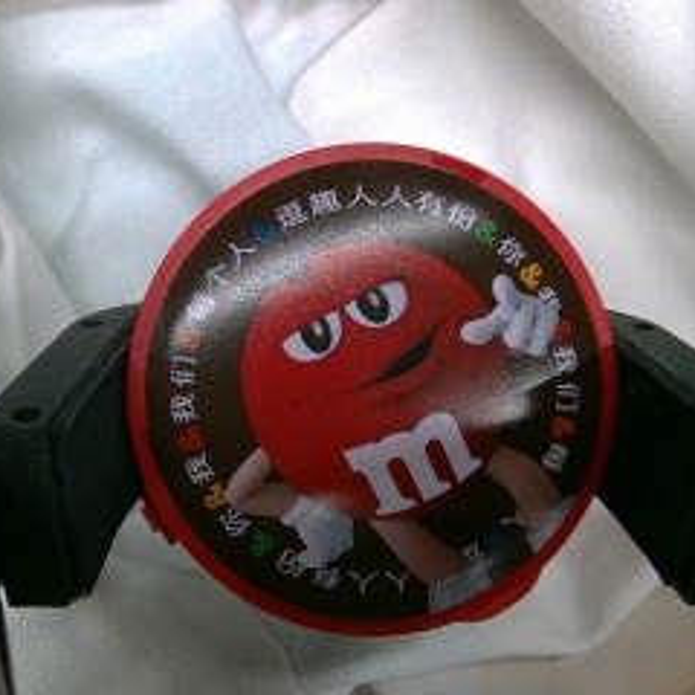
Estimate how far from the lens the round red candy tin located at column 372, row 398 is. I'd estimate 83 millimetres.
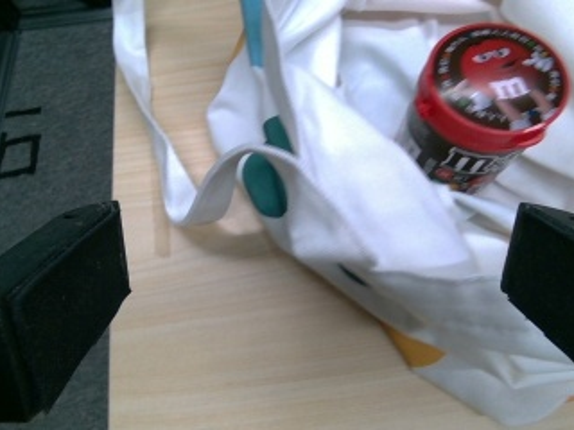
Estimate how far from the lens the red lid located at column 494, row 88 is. I'd estimate 176 millimetres.
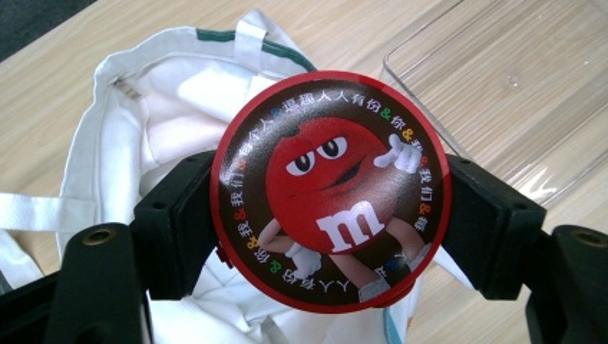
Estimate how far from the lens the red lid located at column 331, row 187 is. I'd estimate 86 millimetres.
